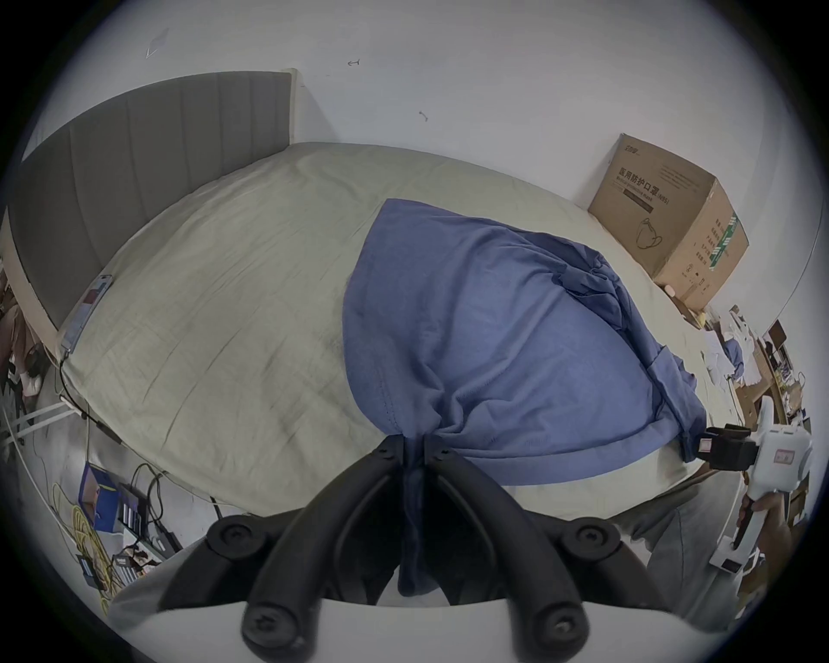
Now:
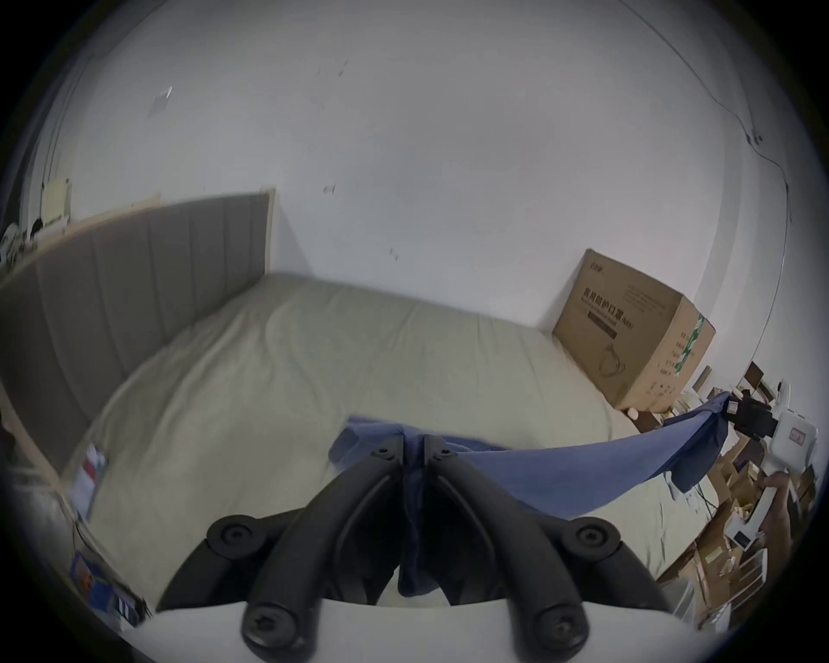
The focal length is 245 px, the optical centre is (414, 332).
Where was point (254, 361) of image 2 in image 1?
[285, 182]
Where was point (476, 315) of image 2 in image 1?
[510, 177]
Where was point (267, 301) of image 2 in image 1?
[295, 157]
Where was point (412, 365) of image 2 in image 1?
[449, 188]
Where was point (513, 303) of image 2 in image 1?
[547, 172]
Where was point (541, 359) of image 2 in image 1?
[578, 219]
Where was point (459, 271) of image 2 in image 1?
[491, 134]
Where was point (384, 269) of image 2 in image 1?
[413, 130]
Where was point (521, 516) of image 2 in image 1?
on the gripper
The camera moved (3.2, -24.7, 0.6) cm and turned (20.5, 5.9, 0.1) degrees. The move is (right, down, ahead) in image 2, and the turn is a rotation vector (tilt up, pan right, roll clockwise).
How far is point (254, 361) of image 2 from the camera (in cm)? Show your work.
Match in image 1: (285, 182)
Lens distortion: too large to triangulate
Depth by eye ≈ 51.0 cm
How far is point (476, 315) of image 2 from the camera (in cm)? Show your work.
Match in image 1: (510, 177)
Lens distortion: too large to triangulate
Depth by eye ≈ 112.3 cm
